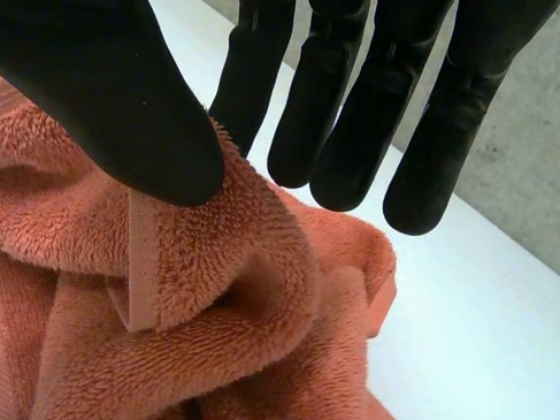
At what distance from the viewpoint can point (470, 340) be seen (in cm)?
41.5

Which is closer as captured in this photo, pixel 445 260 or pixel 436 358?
pixel 436 358

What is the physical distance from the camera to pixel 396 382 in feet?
1.152

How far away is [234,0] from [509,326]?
62.0cm

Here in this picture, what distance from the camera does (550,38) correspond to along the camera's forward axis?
0.544 metres

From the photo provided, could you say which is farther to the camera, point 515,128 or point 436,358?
point 515,128

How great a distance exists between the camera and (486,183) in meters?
0.616

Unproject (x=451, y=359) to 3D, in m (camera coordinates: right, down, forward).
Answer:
(0.148, 0.129, 0.388)

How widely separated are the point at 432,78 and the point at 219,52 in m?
0.294

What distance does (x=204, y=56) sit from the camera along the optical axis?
1.941 ft

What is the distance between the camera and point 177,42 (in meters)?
0.588

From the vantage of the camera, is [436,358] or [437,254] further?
[437,254]

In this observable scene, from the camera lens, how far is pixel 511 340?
1.452ft

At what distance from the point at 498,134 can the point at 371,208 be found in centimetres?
23.6

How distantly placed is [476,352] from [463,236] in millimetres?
173

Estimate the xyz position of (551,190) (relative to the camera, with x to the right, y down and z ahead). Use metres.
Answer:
(0.347, -0.025, 0.580)

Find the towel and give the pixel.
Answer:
(197,350)

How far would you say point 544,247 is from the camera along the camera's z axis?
0.600 metres
